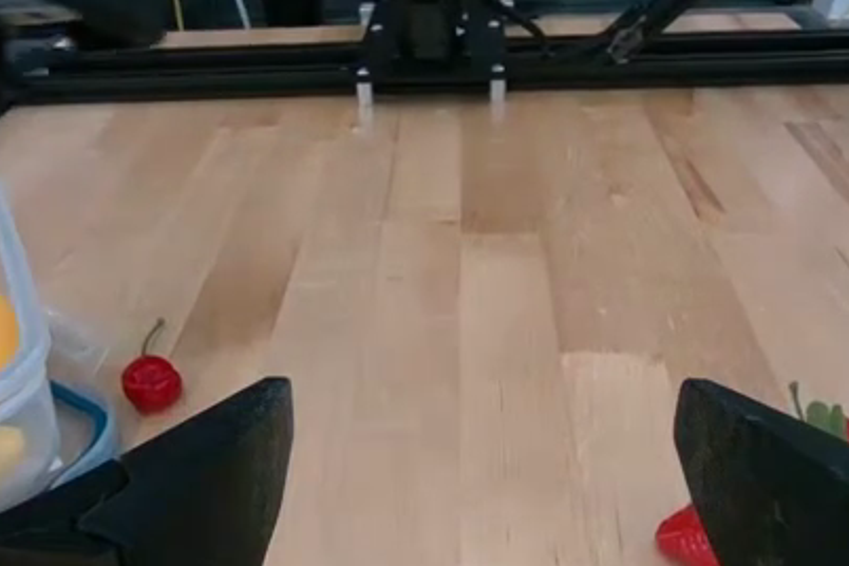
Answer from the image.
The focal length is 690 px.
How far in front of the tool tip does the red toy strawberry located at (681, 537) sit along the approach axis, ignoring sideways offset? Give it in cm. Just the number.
9.5
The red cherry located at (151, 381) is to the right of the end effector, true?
No.
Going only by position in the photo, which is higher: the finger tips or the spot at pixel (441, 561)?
The finger tips.
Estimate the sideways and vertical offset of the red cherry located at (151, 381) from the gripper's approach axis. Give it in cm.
left by 13.1, then down by 8.2
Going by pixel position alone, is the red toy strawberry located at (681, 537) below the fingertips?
Yes.
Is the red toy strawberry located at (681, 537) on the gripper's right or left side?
right
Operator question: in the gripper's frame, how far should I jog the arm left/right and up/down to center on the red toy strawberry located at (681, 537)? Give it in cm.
right by 7.7, then down by 10.3
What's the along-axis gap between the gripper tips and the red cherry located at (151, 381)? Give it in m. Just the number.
0.170
